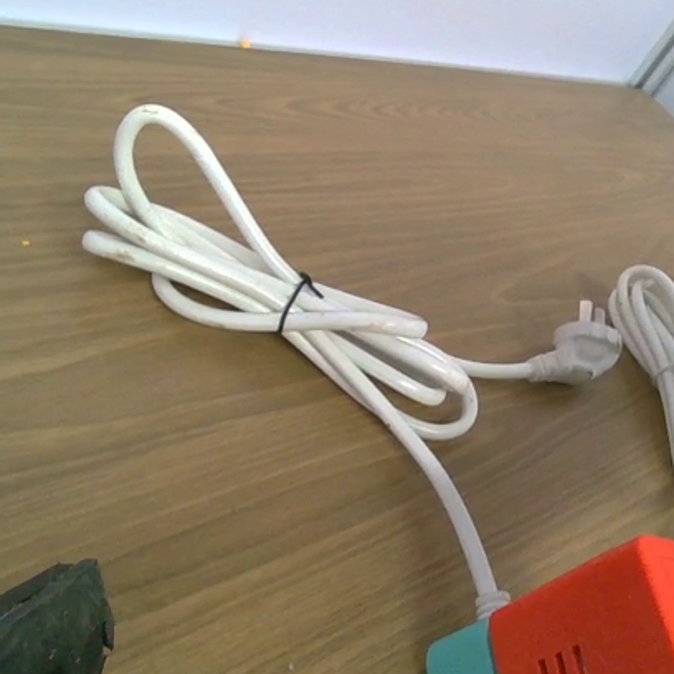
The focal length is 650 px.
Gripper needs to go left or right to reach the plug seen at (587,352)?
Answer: Right
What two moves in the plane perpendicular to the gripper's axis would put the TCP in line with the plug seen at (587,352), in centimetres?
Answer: 9.4 centimetres to the right; 6.1 centimetres down
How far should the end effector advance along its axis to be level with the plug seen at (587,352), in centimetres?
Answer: 22.6 centimetres
